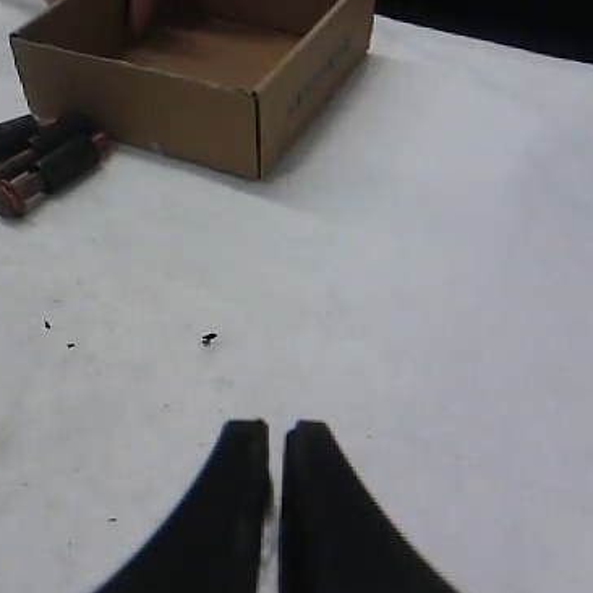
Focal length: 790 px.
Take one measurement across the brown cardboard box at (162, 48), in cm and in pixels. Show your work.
Real size: about 18.2 cm
Opposite edges: (29, 24), (343, 81)
Apparent size = sqrt((343 - 29)^2 + (81 - 24)^2) = 319 px
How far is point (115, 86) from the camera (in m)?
0.42
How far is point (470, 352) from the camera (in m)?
0.33
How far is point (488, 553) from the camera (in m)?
0.27
